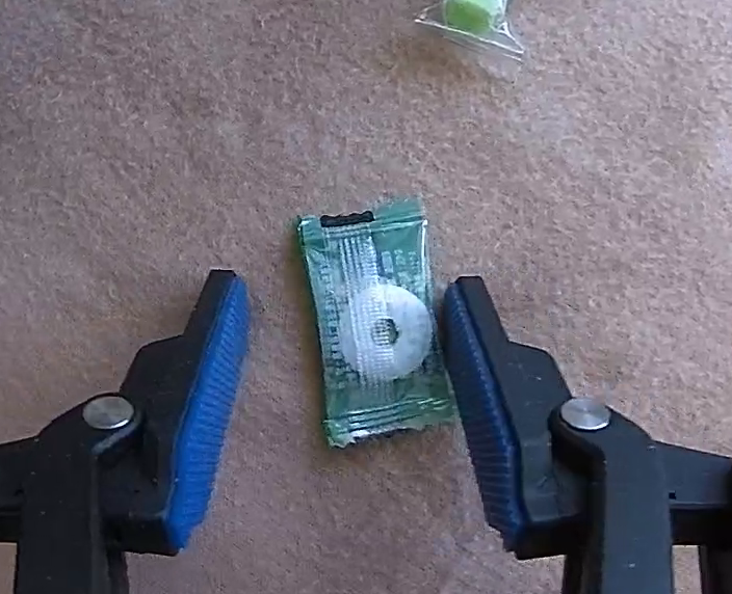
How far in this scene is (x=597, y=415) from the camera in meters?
0.08

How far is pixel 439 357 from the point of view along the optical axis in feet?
0.41

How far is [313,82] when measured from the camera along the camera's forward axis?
0.433 feet

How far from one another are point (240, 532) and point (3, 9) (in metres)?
0.14

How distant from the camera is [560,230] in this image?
131 millimetres

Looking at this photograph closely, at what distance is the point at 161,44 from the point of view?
132mm

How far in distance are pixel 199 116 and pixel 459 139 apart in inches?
2.21

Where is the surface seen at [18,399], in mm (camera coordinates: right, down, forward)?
(-72, 26, 122)

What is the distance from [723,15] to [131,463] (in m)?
0.17

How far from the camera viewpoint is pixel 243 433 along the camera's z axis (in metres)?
0.12

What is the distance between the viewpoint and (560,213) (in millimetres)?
131

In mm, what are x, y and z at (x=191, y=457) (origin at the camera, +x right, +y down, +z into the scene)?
(-22, 22, 80)

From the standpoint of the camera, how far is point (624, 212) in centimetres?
13.1

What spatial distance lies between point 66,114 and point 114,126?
1.3cm

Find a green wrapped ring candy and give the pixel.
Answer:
(375, 330)
